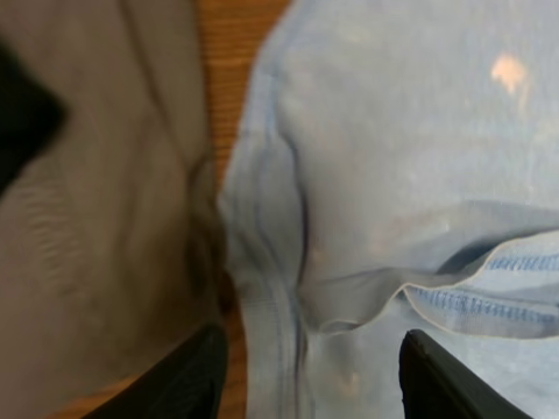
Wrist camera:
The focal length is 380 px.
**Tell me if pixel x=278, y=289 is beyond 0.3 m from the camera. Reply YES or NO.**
NO

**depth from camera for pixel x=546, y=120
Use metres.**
0.148 m

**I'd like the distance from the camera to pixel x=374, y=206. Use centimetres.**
15.4 cm

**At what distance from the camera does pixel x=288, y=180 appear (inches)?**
6.3 in

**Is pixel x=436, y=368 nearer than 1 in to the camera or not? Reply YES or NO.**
NO

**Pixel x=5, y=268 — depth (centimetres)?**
11.1 cm

